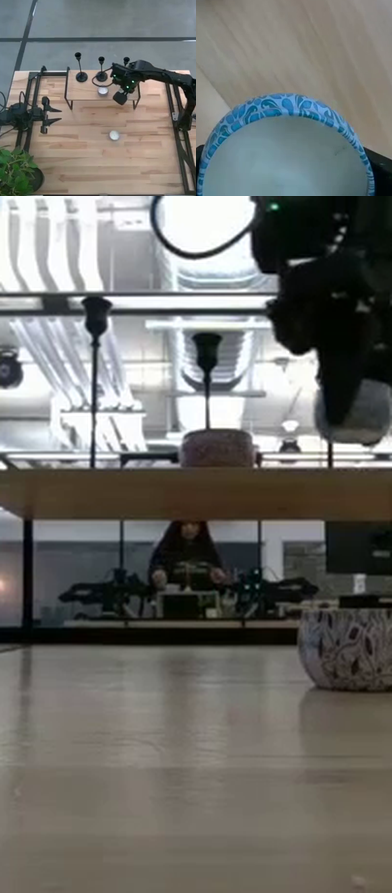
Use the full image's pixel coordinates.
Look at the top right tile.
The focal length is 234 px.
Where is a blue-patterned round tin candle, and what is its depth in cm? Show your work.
Location: (285, 179)
Edge pixels: (199, 170), (372, 170)
Size in pixels = 372 - 199 = 173 px
Real size ~ 5.5 cm
Depth = focal length * real size / size in pixels = 234 * 5.5 / 173 = 7.4 cm
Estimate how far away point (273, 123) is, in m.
0.072
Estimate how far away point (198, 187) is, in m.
0.078
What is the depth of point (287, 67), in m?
0.127
